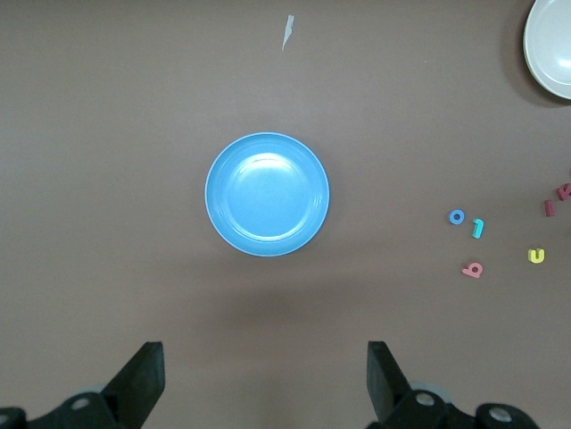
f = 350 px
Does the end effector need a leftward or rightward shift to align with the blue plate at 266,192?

I'm going with left.

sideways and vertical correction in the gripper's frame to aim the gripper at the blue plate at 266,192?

It's 26 mm left and 69 mm up in the gripper's frame.

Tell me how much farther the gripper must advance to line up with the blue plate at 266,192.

413 mm forward.

